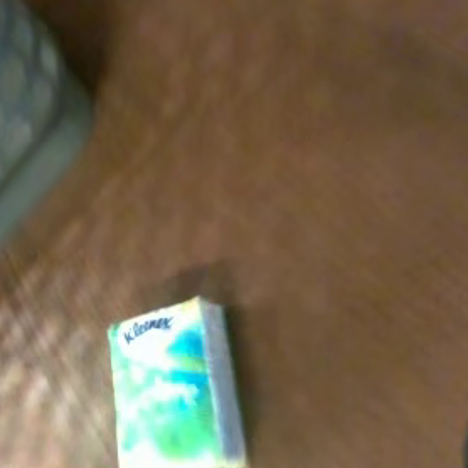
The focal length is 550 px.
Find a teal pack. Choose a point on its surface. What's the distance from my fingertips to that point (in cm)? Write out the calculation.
Where the fingertips would meet: pixel (202, 427), depth ≈ 9.5 cm
Teal pack: pixel (180, 441), depth ≈ 22.6 cm
Forward = object depth − fingertip depth = 22.6 − 9.5 = 13.1 cm
Right of the fingertips ≈ -0.9 cm
Down from the fingertips ≈ 5.4 cm
Total distance = √(forward² + right² + down²) = √(13.1² + (-0.9)² + 5.4²) = 14.2 cm
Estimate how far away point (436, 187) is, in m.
0.23
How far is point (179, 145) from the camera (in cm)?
32.5
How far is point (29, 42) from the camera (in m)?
0.33
